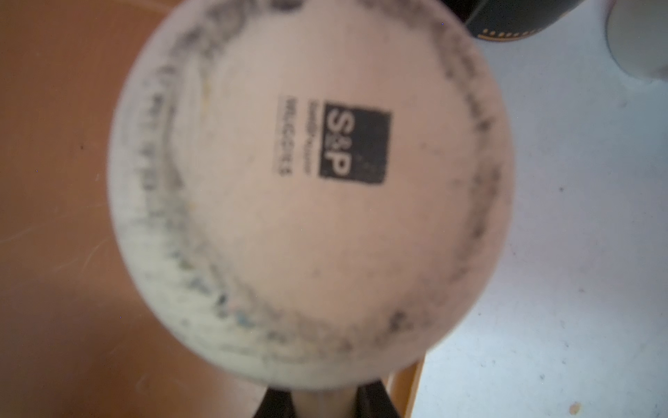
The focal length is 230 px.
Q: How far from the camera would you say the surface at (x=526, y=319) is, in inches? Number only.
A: 5.2
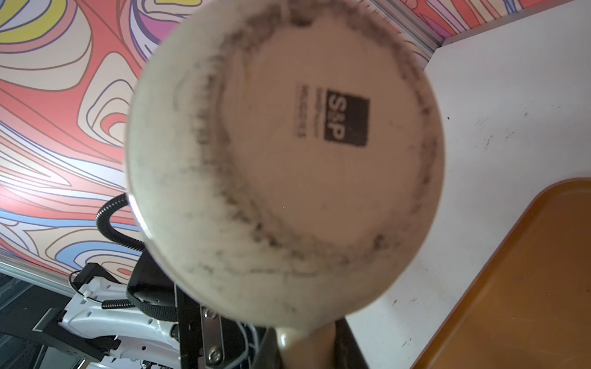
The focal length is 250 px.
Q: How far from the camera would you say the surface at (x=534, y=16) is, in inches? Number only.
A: 15.0
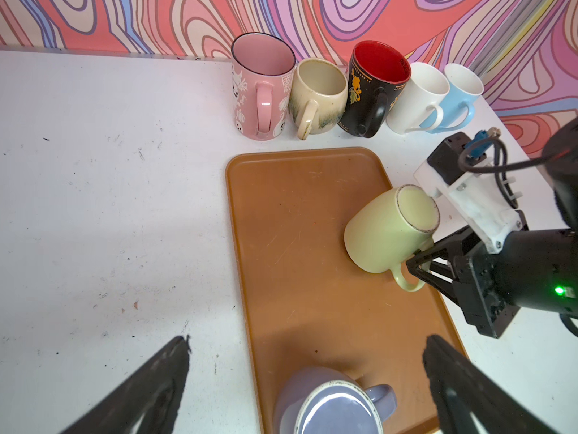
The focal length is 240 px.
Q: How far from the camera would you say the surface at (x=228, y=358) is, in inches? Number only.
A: 10.8
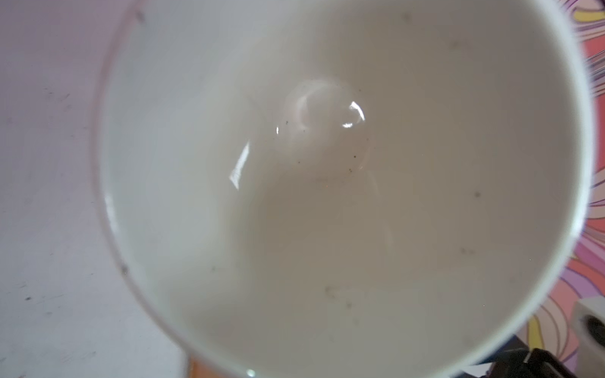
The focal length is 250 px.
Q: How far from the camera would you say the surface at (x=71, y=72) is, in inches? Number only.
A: 11.2
